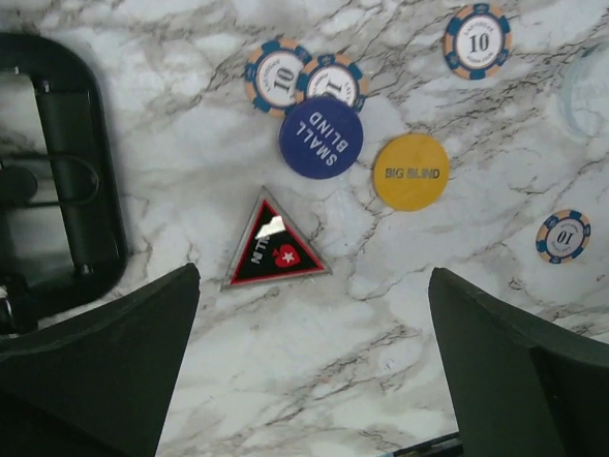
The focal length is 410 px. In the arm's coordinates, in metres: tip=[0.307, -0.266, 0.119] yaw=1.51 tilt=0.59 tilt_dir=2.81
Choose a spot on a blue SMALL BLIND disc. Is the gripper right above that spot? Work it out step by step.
Blue SMALL BLIND disc: at (320, 138)
Where the gripper would land: (290, 206)
Offset right in the image ≈ 0.017 m
Offset up in the image ≈ 0.041 m
Image right, in the arm's axes = (cos(yaw), sin(yaw)) = (cos(1.51), sin(1.51)) = (0.061, 0.998)
Image up, in the arm's axes = (-sin(yaw), cos(yaw)) = (-0.998, 0.061)
Move = offset right × image right + offset up × image up = 0.017 × (0.061, 0.998) + 0.041 × (-0.998, 0.061) = (-0.040, 0.019) m
New position = tip + move = (0.307, -0.266) + (-0.040, 0.019) = (0.267, -0.247) m
Length of the move = √((-0.040)² + 0.019²) = 0.044 m
Lined up (within 0.02 m)? 0.044 ≥ 0.02, so no
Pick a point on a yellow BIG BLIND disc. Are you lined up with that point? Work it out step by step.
Yellow BIG BLIND disc: at (410, 172)
Where the gripper would land: (290, 206)
Offset right in the image ≈ 0.073 m
Offset up in the image ≈ 0.018 m
Image right, in the arm's axes = (cos(yaw), sin(yaw)) = (cos(1.51), sin(1.51)) = (0.061, 0.998)
Image up, in the arm's axes = (-sin(yaw), cos(yaw)) = (-0.998, 0.061)
Move = offset right × image right + offset up × image up = 0.073 × (0.061, 0.998) + 0.018 × (-0.998, 0.061) = (-0.014, 0.074) m
New position = tip + move = (0.307, -0.266) + (-0.014, 0.074) = (0.293, -0.192) m
Length of the move = √((-0.014)² + 0.074²) = 0.075 m
Lined up (within 0.02 m)? 0.075 ≥ 0.02, so no
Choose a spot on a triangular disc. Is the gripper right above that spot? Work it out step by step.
Triangular disc: at (274, 247)
Where the gripper would land: (290, 206)
Offset right in the image ≈ -0.011 m
Offset up in the image ≈ -0.024 m
Image right, in the arm's axes = (cos(yaw), sin(yaw)) = (cos(1.51), sin(1.51)) = (0.061, 0.998)
Image up, in the arm's axes = (-sin(yaw), cos(yaw)) = (-0.998, 0.061)
Move = offset right × image right + offset up × image up = -0.011 × (0.061, 0.998) + (-0.024) × (-0.998, 0.061) = (0.023, -0.012) m
New position = tip + move = (0.307, -0.266) + (0.023, -0.012) = (0.330, -0.278) m
Length of the move = √(0.023² + (-0.012)²) = 0.026 m
Lined up (within 0.02 m)? 0.026 ≥ 0.02, so no
